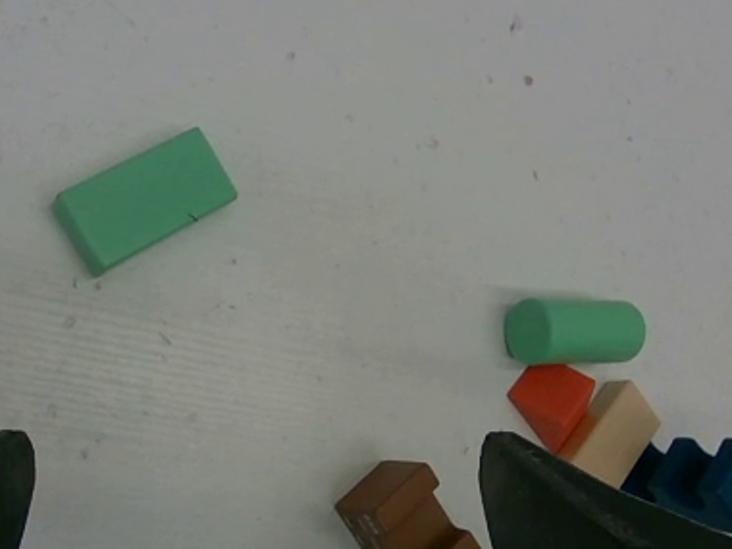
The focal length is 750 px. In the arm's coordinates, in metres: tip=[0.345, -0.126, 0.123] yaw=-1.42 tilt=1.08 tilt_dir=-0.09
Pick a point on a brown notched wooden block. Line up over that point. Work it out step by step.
Brown notched wooden block: at (392, 513)
Spot straight below the gripper: (113, 490)
Offset right in the image ≈ 0.097 m
Offset up in the image ≈ -0.008 m
Image right, in the arm's axes = (cos(yaw), sin(yaw)) = (cos(-1.42), sin(-1.42)) = (0.150, -0.989)
Image up, in the arm's axes = (-sin(yaw), cos(yaw)) = (0.989, 0.150)
Move = offset right * image right + offset up * image up = 0.097 * (0.150, -0.989) + (-0.008) * (0.989, 0.150) = (0.007, -0.097) m
Goal = tip + move = (0.345, -0.126) + (0.007, -0.097) = (0.352, -0.223) m
Distance to move = sqrt(0.007^2 + (-0.097)^2) = 0.097 m
Lined up to begin with (within 0.02 m)? 0.097 >= 0.02, so no
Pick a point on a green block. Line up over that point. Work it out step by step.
Green block: at (131, 205)
Spot straight below the gripper: (113, 490)
Offset right in the image ≈ -0.003 m
Offset up in the image ≈ 0.096 m
Image right, in the arm's axes = (cos(yaw), sin(yaw)) = (cos(-1.42), sin(-1.42)) = (0.150, -0.989)
Image up, in the arm's axes = (-sin(yaw), cos(yaw)) = (0.989, 0.150)
Move = offset right * image right + offset up * image up = -0.003 * (0.150, -0.989) + 0.096 * (0.989, 0.150) = (0.094, 0.017) m
Goal = tip + move = (0.345, -0.126) + (0.094, 0.017) = (0.439, -0.109) m
Distance to move = sqrt(0.094^2 + 0.017^2) = 0.096 m
Lined up to begin with (within 0.02 m)? 0.096 >= 0.02, so no
